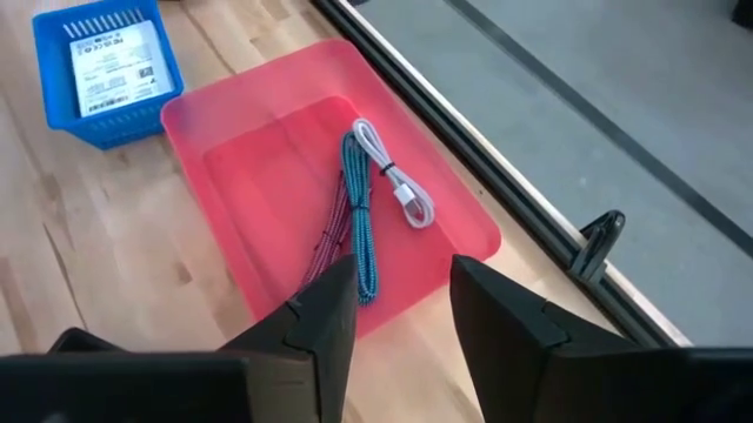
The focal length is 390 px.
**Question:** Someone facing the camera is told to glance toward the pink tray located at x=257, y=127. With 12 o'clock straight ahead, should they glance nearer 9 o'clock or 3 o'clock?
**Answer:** 3 o'clock

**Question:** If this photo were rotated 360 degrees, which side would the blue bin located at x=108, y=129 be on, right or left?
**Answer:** left

